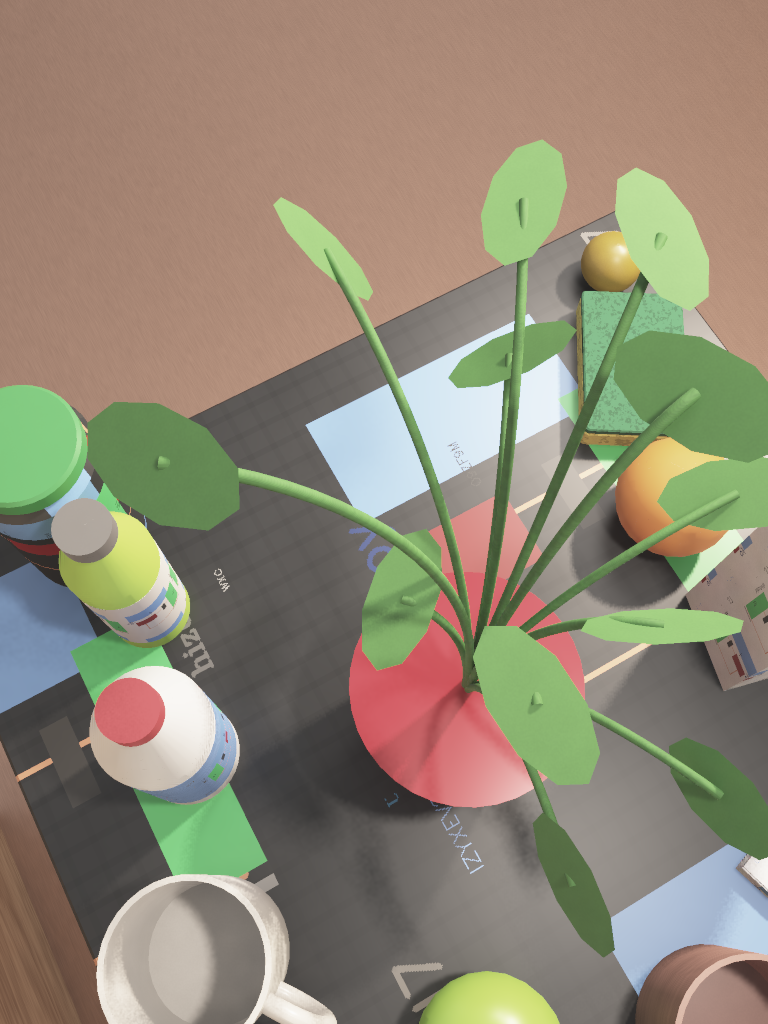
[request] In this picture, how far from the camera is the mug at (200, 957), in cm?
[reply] Roughly 58.3 centimetres
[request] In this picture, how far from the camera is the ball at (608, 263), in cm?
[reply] Roughly 70.2 centimetres
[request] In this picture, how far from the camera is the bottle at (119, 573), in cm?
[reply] Roughly 53.0 centimetres
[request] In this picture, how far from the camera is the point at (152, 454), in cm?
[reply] Roughly 27.7 centimetres
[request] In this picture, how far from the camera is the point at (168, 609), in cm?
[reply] Roughly 60.6 centimetres
